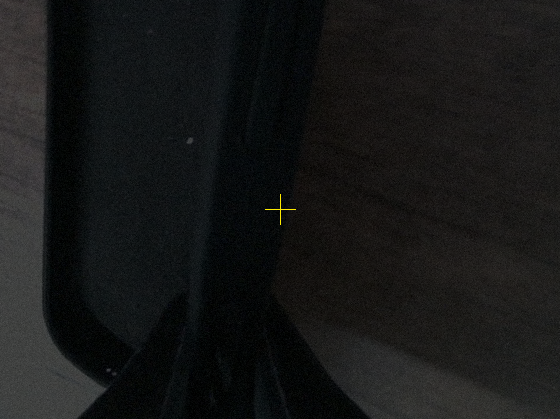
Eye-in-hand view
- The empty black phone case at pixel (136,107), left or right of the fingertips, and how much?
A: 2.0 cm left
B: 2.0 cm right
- A: 2.0 cm left
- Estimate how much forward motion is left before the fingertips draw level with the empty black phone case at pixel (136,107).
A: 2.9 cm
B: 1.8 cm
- A: 2.9 cm
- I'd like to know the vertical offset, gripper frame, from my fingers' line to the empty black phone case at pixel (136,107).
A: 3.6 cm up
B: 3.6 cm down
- A: 3.6 cm up
